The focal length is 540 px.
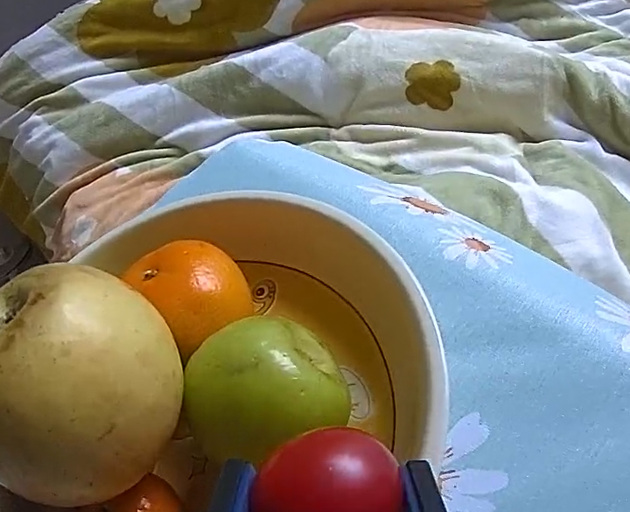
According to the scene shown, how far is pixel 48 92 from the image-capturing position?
2.514ft

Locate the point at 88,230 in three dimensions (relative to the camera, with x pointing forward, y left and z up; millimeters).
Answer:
(643, 286, 40)

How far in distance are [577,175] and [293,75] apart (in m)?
0.363

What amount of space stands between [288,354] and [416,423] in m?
0.044

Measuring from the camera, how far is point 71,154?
71.9cm

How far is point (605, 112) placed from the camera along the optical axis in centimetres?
49.2

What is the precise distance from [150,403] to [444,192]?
349mm

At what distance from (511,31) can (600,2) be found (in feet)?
0.467

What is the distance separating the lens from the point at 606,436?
0.518 ft

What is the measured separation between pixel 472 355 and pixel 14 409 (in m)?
0.155

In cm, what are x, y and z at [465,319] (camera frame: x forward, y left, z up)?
(20.3, -5.8, -2.4)

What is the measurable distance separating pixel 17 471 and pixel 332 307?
0.133 metres

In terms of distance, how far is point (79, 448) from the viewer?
0.118m

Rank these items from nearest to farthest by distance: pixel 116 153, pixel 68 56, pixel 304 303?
pixel 304 303 < pixel 116 153 < pixel 68 56

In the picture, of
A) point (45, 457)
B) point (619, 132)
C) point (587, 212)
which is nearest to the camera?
point (45, 457)

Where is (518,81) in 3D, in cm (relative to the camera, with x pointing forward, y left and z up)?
(53.1, -21.5, 19.4)

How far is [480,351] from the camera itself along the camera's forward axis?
193 mm

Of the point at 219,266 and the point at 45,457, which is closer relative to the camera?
the point at 45,457

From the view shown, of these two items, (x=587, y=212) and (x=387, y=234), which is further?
(x=587, y=212)

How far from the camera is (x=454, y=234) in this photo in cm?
23.9

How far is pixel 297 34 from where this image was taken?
730 millimetres

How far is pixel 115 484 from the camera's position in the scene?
0.424ft

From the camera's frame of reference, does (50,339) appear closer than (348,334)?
Yes
